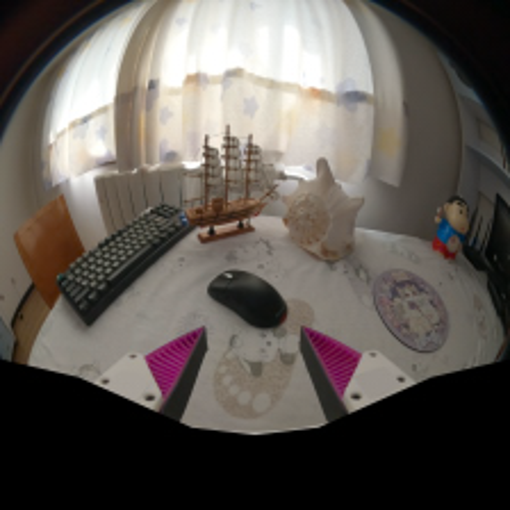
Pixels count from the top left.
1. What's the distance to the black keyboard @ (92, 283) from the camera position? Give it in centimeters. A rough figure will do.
24 centimeters
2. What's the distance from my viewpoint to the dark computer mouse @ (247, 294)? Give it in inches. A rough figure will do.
11 inches
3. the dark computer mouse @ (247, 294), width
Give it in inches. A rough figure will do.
2 inches
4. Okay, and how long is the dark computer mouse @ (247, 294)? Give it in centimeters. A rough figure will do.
12 centimeters
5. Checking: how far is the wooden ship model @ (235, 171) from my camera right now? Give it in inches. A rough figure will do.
15 inches
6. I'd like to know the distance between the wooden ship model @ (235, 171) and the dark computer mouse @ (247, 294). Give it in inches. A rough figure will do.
10 inches
